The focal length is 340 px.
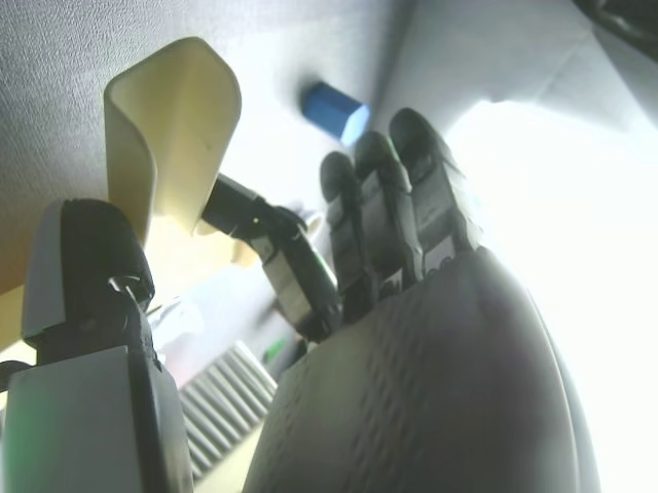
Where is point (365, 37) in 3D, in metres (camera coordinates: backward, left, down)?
(-0.244, -0.010, -0.163)

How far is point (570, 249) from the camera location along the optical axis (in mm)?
317

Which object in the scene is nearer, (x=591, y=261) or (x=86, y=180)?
(x=86, y=180)

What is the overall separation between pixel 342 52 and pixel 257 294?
9.39 inches

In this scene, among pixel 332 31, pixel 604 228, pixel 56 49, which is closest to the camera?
pixel 56 49

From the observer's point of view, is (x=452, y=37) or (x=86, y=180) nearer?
(x=86, y=180)

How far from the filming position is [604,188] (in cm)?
26.1

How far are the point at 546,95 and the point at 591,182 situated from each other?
0.254ft

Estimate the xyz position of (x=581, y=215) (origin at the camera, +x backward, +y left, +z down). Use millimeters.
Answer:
(-287, -195, -40)

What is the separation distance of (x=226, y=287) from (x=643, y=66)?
359 millimetres

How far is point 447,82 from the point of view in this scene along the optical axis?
28.5 cm

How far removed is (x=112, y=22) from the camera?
0.11 meters

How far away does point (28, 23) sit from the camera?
9.0 centimetres

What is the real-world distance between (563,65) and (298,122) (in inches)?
7.35

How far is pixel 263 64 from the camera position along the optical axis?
178 mm

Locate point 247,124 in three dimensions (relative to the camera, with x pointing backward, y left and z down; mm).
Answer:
(-195, 60, -79)

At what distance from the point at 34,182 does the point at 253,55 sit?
0.365ft

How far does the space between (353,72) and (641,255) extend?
28.0cm

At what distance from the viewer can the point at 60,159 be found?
0.12m

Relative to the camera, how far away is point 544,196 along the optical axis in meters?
0.29

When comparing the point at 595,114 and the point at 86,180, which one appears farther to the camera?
the point at 595,114

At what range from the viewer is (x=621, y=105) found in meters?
0.23

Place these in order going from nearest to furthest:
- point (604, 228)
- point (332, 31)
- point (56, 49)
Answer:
point (56, 49)
point (332, 31)
point (604, 228)
